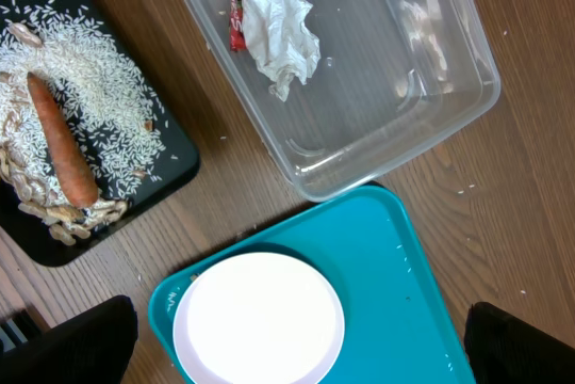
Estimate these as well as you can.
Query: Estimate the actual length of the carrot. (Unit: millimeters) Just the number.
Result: 127
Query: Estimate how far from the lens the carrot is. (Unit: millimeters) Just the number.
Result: 311
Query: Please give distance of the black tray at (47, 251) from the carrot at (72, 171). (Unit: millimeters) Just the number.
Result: 91
